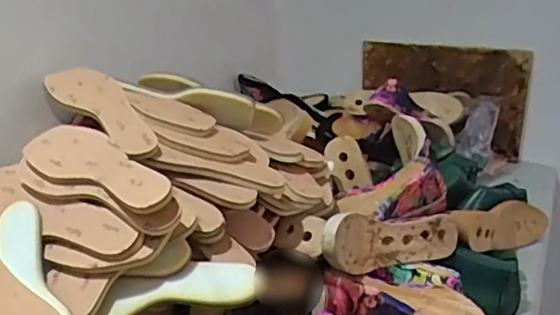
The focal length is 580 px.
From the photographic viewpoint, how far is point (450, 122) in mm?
1264

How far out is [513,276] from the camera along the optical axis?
2.812ft

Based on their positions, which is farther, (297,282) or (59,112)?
(59,112)

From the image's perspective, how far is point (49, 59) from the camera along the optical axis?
88.1 centimetres

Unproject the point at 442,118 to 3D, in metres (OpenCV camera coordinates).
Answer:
(0.344, -0.083, 1.239)

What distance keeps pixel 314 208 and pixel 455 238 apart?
223 mm

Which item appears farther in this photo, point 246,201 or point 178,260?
point 246,201

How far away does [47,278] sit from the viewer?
2.164ft

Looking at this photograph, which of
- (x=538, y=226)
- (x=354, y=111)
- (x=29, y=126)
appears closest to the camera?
(x=29, y=126)

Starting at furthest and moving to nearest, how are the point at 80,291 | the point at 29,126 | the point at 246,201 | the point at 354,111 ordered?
the point at 354,111, the point at 29,126, the point at 246,201, the point at 80,291

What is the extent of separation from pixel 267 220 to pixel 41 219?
28.9cm

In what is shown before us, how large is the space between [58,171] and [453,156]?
0.79m

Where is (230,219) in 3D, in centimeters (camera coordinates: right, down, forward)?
(-6.3, 8.1, 75.5)

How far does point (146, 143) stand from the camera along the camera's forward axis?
29.36 inches

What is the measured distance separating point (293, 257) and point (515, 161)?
79.2cm

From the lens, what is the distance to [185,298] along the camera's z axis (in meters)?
0.64

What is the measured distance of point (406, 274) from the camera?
825 millimetres

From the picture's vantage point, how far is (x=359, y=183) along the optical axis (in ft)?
3.29

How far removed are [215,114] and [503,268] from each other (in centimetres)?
48.8

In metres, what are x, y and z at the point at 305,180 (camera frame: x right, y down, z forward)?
(0.036, 0.032, 0.837)

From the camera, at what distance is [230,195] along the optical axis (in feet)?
2.43

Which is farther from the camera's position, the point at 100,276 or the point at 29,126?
the point at 29,126

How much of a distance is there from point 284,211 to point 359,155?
244mm
